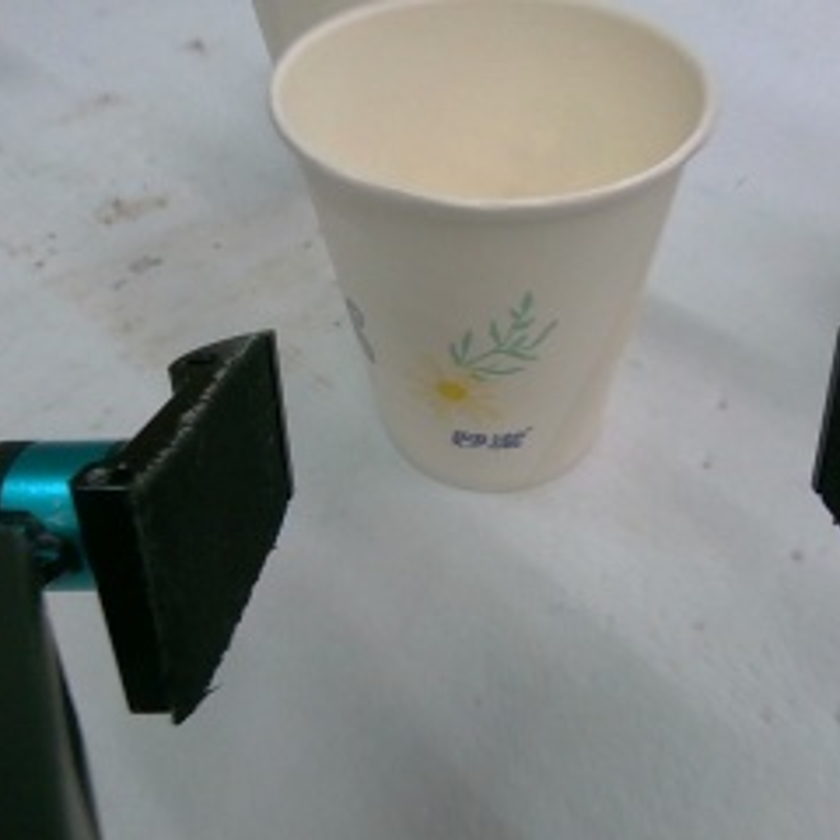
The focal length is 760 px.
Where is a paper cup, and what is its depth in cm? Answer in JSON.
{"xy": [495, 120], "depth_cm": 15.5}
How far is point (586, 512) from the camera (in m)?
0.164
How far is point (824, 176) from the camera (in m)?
0.250
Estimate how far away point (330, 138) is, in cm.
13.7
